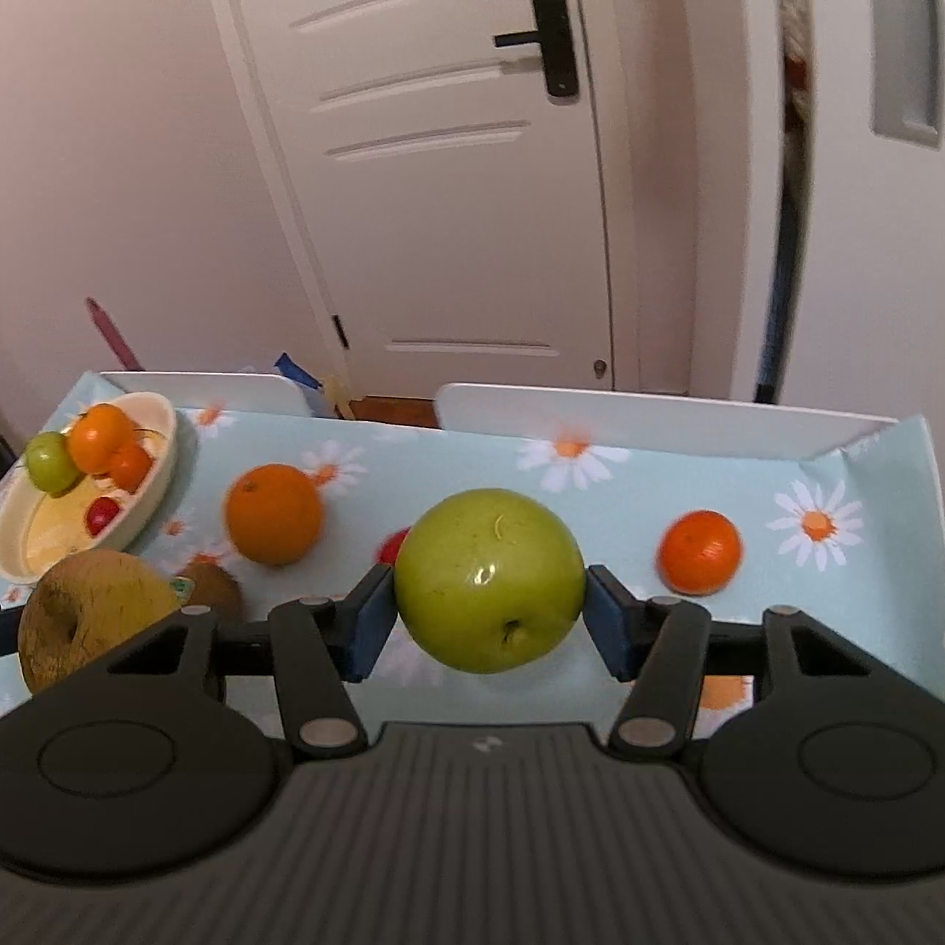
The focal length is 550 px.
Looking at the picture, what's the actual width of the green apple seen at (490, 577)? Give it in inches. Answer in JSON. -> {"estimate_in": 1.8}
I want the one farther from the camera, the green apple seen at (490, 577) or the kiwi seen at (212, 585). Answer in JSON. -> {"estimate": "kiwi"}
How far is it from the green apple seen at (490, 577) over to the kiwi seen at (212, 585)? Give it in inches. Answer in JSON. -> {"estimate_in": 7.5}
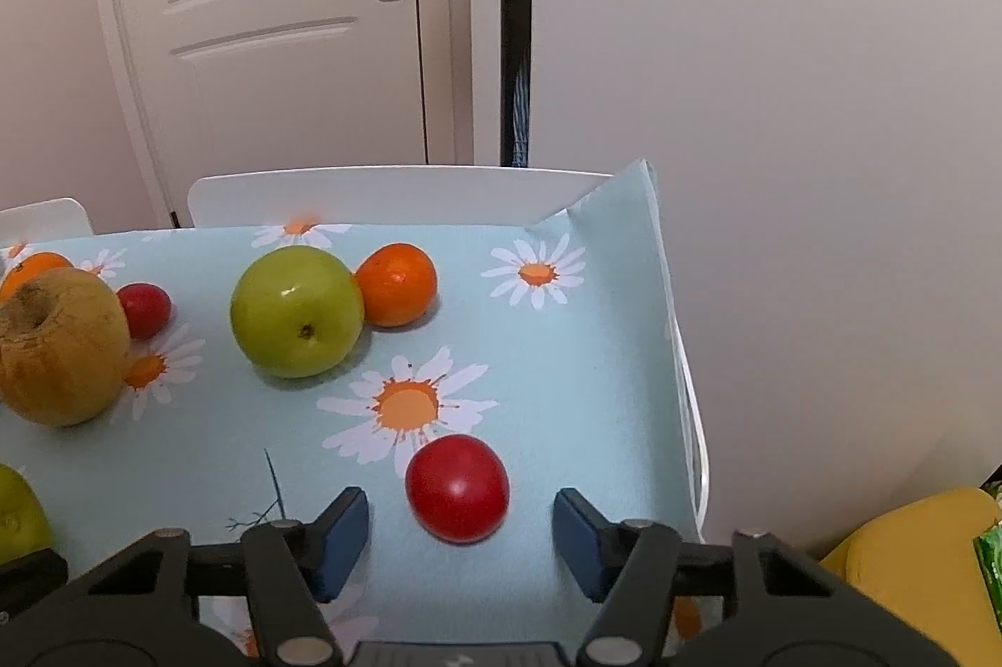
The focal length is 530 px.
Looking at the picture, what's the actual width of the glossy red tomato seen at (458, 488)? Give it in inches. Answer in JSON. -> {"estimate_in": 1.2}
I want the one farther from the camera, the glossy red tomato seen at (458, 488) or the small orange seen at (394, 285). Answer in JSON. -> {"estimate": "small orange"}
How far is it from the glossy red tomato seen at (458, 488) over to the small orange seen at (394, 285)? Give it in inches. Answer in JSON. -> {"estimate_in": 4.1}
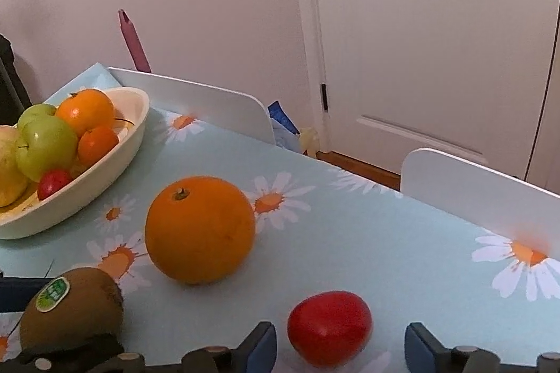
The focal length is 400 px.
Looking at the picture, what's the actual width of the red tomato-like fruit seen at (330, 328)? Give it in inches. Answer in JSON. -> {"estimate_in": 1.4}
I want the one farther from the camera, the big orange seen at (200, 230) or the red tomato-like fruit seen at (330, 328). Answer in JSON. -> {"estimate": "big orange"}
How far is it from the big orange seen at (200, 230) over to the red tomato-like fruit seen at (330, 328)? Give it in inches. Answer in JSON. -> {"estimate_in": 3.0}
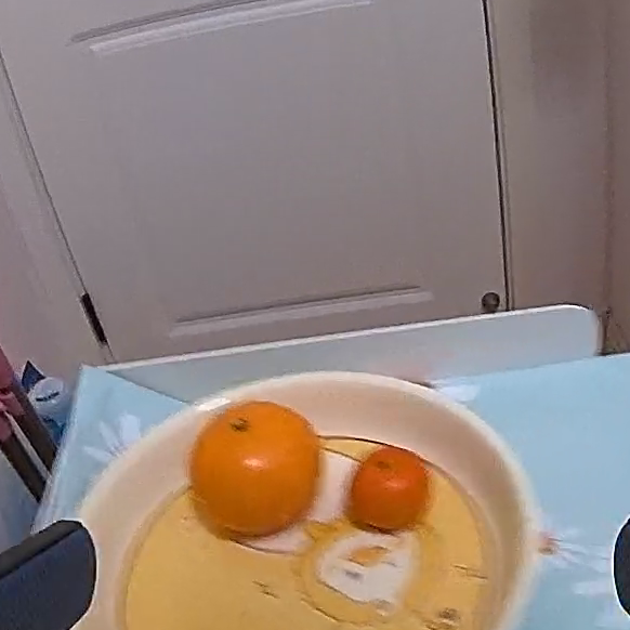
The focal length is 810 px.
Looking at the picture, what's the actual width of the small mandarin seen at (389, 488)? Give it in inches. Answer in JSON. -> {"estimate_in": 1.4}
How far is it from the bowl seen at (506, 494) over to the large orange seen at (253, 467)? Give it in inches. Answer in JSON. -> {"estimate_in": 4.2}
